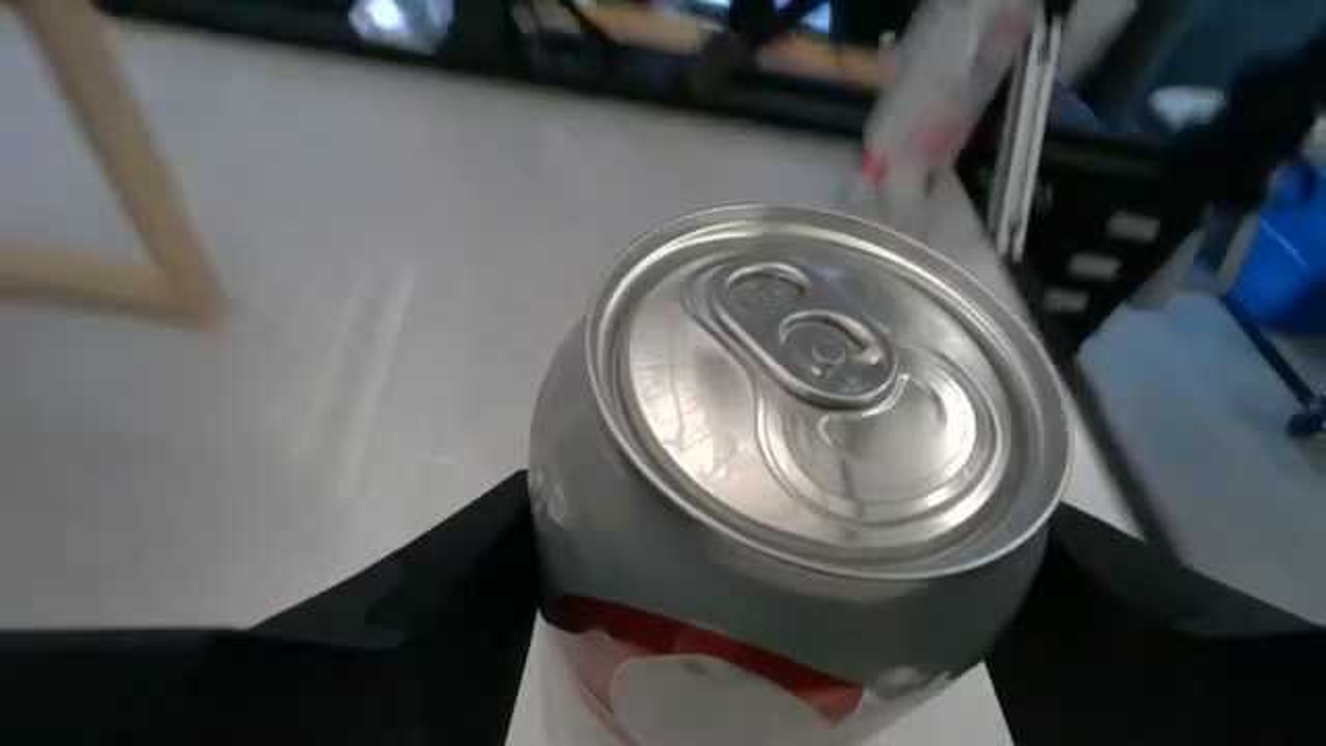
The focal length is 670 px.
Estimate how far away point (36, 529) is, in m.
0.226
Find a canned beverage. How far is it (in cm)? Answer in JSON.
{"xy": [798, 452], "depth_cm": 6.8}
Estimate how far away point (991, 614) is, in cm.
6.8
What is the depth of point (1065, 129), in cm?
56.0
